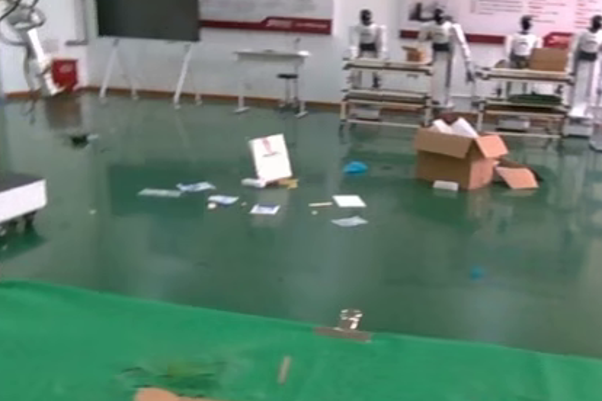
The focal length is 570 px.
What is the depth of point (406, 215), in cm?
384.8
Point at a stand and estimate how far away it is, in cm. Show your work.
Location: (144, 7)
Edge pixels: (99, 37), (199, 37)
Size in pixels = 199 - 99 = 100 px
Actual size: about 125.9 cm
Depth = focal length * actual size / size in pixels = 570 * 125.9 / 100 = 717.6 cm
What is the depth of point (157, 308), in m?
0.756
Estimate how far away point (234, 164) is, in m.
4.729
